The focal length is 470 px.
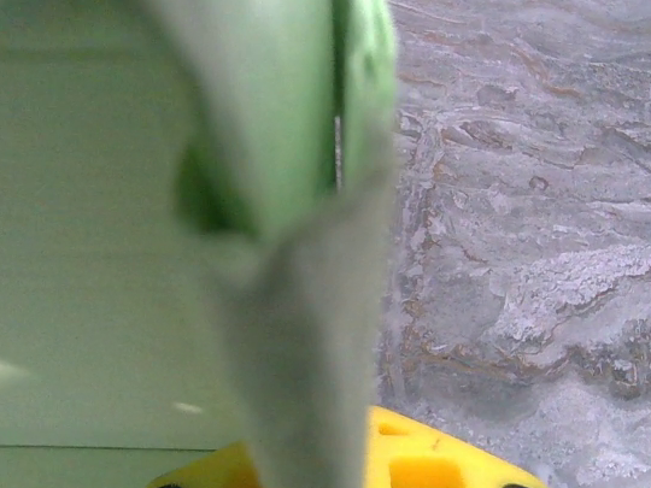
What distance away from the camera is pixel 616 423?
0.274m

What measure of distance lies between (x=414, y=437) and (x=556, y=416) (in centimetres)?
24.1

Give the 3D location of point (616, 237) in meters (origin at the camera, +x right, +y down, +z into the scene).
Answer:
(0.204, -0.004, 0.323)

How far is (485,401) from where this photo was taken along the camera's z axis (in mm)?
271

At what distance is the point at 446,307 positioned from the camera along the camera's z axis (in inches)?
11.44

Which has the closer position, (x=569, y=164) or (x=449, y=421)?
(x=449, y=421)

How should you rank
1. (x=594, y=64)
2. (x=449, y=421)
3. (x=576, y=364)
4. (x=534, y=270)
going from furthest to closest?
(x=594, y=64), (x=534, y=270), (x=576, y=364), (x=449, y=421)

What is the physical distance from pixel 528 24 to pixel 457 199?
0.619 feet

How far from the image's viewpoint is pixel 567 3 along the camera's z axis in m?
0.410

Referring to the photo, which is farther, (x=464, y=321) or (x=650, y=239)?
(x=650, y=239)

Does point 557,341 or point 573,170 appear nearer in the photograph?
point 557,341

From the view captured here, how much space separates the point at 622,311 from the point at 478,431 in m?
0.131

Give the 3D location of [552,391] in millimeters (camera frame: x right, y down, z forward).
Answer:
(137, 89, 277)

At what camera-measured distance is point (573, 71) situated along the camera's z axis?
1.243ft

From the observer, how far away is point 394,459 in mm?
70

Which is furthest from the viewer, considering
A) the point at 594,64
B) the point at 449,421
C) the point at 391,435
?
the point at 594,64

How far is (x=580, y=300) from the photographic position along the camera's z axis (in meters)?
0.302

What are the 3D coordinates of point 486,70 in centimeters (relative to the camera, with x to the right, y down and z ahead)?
(12.6, -13.6, 36.9)

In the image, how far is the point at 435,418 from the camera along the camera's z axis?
26.5cm

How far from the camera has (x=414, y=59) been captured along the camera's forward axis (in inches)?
14.37

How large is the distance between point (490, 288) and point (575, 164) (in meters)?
0.127

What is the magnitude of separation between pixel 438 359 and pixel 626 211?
185 millimetres
